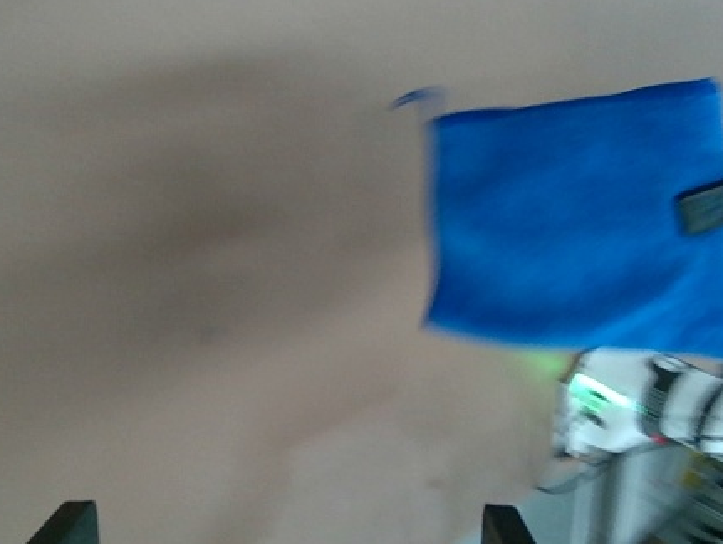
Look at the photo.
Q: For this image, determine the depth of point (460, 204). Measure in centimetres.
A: roughly 44.7 cm
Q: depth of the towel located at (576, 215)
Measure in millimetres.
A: roughly 426 mm
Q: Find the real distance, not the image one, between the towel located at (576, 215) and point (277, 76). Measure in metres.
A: roughly 0.305 m
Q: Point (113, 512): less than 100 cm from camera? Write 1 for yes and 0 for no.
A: 1
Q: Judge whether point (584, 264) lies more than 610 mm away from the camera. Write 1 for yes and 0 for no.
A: 0
